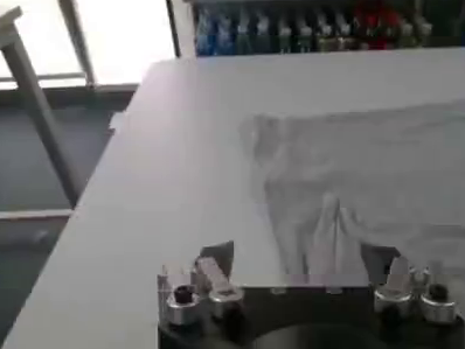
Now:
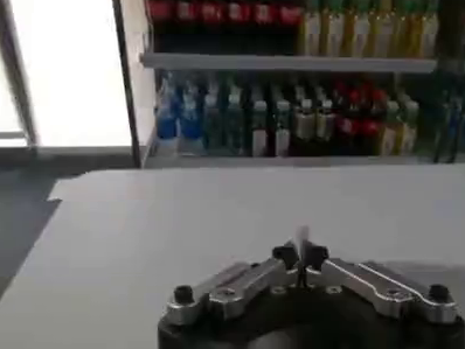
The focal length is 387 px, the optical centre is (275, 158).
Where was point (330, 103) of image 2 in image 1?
[348, 27]
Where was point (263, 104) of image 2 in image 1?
[288, 31]
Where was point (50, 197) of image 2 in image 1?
[110, 126]
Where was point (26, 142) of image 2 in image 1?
[85, 82]
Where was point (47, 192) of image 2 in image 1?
[107, 122]
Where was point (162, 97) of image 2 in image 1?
[200, 30]
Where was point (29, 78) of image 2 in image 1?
[83, 23]
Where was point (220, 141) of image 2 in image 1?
hidden
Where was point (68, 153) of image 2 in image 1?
[121, 90]
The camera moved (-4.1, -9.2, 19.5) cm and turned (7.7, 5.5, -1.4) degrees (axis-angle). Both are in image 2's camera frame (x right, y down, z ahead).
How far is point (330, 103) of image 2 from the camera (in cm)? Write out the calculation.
Same point in image 1: (348, 27)
Lens distortion: small
Corrected for the turn = (348, 27) rotated by (-7.7, -5.5, 1.4) degrees = (311, 85)
Shift in x = 311 − 330 = -19 px
Pixels from centre = 311 − 275 = 36 px
Depth = (focal length × move right − pixels from centre × move ahead) ÷ shift = (387 × (-4.1) − 36 × 19.5) ÷ (-19) = (-1586.7 − 702) ÷ (-19) = -2288.7 ÷ (-19) = 120.5 cm
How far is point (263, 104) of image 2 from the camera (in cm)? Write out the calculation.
Same point in image 1: (288, 31)
Lens distortion: small
Corrected for the turn = (288, 31) rotated by (-7.7, -5.5, 1.4) degrees = (253, 86)
Shift in y = 86 − 104 = -18 px
Pixels from centre = 86 − 158 = -72 px
Depth = (focal length × move down − pixels from centre × move ahead) ÷ shift = (387 × (-9.2) − (-72) × 19.5) ÷ (-18) = (-3560.4 − (-1404)) ÷ (-18) = -2156.4 ÷ (-18) = 119.8 cm
